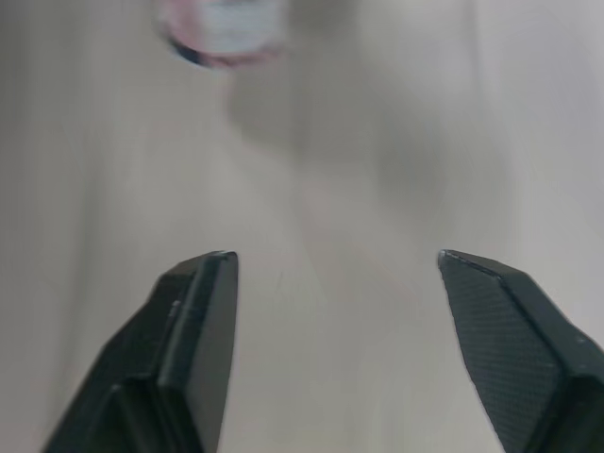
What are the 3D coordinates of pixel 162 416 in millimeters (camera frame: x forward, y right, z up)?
(58, -22, -30)

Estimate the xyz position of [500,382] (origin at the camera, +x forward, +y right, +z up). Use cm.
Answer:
(7.2, 3.9, -3.0)

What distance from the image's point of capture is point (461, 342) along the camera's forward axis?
0.091 metres

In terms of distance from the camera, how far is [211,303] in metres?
0.071

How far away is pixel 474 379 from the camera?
0.083 metres

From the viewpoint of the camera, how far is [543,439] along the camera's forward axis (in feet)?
0.204

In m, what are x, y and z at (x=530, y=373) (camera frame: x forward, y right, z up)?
(0.064, 0.040, -0.025)

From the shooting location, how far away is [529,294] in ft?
0.231

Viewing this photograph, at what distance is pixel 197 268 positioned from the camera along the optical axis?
77 millimetres

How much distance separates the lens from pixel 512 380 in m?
0.068

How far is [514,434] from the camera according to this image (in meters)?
0.068

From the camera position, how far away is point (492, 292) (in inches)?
2.99
